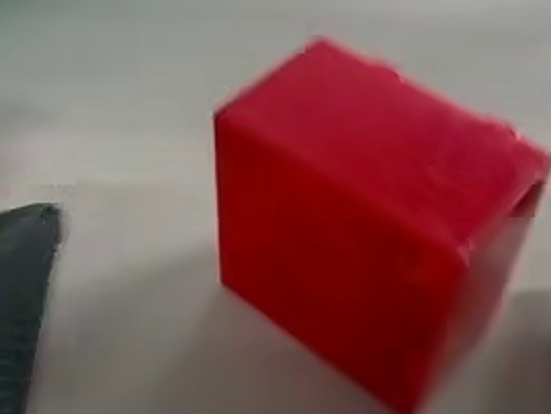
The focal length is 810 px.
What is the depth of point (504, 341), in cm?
11.0
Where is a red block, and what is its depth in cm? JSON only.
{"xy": [369, 214], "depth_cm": 8.8}
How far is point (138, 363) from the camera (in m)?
0.11
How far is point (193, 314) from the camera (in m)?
0.12
